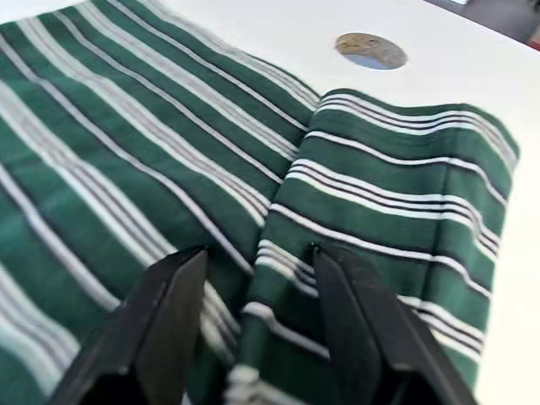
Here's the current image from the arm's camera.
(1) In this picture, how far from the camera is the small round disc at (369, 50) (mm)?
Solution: The camera is 214 mm from the small round disc at (369, 50).
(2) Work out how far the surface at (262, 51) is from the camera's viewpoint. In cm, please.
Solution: It's 18.7 cm away.
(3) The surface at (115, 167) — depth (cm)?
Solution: It's roughly 11.5 cm from the lens.
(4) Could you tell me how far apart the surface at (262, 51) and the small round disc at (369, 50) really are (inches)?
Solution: Straight line: 3.5 in.
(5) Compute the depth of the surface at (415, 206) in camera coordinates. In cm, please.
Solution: Depth: 11.3 cm.
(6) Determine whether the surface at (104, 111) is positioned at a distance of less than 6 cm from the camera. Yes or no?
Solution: No
